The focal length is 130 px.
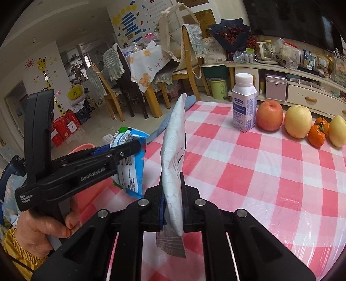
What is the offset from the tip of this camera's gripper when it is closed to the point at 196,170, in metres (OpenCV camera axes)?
(0.042, 0.016, 0.123)

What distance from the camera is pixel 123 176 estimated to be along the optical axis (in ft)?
0.57

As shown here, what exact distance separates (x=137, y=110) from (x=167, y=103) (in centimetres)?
55.5

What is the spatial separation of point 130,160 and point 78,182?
8.9 cm

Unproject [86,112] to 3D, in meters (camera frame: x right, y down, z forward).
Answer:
(-2.051, -0.711, 2.551)

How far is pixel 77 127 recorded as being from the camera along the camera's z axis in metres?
2.38

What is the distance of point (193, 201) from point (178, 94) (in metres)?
1.84

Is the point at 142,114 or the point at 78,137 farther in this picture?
the point at 78,137

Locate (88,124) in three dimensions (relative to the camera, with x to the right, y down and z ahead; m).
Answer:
(-1.787, -0.392, 2.327)

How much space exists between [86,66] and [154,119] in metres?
3.57

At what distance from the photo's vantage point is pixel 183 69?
121.1cm

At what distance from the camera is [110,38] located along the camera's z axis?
3181mm

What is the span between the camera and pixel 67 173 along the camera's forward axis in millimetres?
82

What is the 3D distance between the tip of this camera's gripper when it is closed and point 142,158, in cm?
7.6

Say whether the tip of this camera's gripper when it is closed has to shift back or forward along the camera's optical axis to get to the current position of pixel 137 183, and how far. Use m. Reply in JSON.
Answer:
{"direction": "forward", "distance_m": 0.045}

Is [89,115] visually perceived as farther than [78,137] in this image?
Yes

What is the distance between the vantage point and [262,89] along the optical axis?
1.04 metres

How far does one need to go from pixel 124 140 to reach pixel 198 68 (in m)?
1.46

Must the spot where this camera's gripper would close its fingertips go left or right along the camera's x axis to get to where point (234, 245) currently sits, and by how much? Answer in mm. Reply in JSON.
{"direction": "right", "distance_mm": 32}

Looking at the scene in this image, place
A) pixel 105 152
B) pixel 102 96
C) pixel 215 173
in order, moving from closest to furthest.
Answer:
pixel 105 152 < pixel 215 173 < pixel 102 96

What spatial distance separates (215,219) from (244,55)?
1.35 metres

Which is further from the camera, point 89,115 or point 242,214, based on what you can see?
point 89,115

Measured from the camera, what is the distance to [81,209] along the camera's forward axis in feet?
0.77

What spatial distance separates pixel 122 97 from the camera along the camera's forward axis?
165.6cm

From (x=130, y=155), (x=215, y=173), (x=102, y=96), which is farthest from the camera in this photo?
(x=102, y=96)

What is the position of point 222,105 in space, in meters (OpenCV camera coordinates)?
(0.162, -0.126, 0.418)

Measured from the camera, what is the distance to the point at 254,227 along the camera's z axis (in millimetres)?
50
